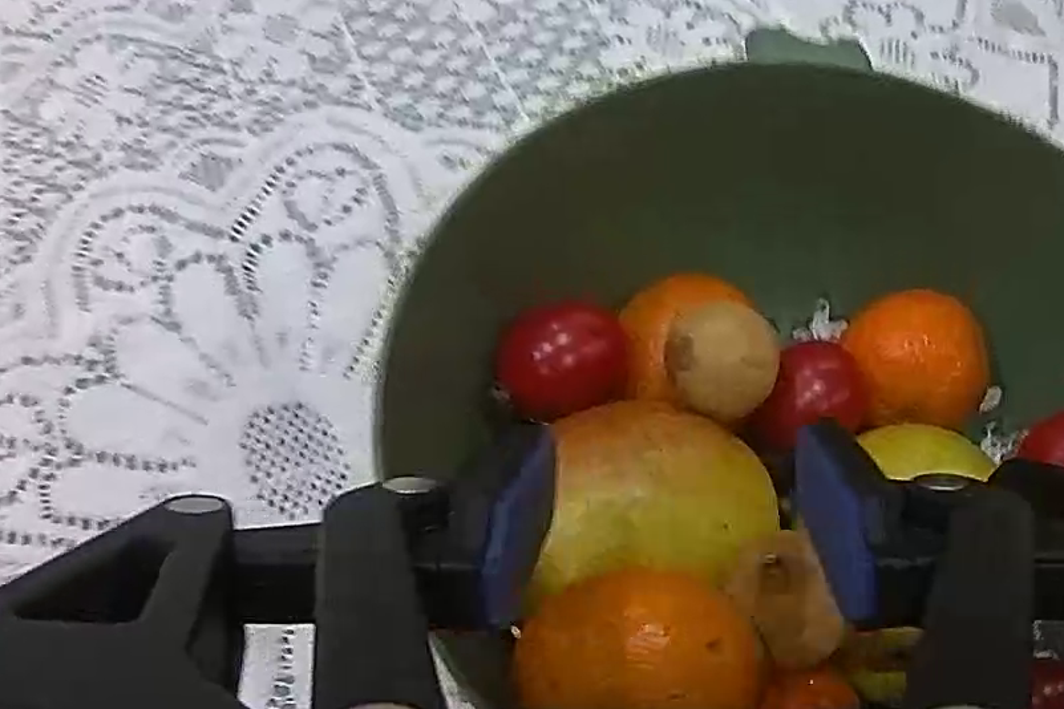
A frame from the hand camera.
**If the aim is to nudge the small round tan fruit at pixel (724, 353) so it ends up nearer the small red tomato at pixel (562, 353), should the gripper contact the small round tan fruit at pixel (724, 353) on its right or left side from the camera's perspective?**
right

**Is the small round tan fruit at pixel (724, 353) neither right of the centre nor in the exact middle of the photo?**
no

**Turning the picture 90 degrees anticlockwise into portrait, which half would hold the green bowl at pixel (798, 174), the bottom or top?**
top

